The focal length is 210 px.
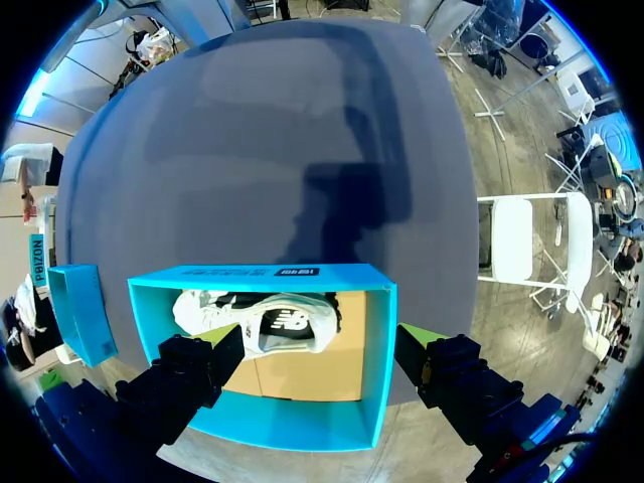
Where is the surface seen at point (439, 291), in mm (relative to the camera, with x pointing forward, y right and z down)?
(347, 222, 84)

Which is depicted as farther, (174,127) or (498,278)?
(498,278)

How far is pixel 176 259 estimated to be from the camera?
36.0 centimetres

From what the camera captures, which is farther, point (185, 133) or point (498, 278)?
point (498, 278)

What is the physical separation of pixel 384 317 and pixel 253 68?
1.759 ft

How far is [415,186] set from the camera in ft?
1.108

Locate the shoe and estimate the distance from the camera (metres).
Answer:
[267,322], 0.308 metres

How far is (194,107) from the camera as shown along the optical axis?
1.119 ft

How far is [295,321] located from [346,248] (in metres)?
0.143

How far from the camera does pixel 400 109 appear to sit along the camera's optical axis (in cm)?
32.9

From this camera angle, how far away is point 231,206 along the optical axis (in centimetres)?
35.0

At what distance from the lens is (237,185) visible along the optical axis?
0.348 meters

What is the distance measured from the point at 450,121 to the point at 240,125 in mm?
425

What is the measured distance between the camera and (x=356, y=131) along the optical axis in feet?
1.100

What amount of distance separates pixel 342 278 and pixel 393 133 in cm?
28.1

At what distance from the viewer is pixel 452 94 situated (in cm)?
31.9

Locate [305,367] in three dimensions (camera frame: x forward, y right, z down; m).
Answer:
(0.359, -0.029, 0.232)
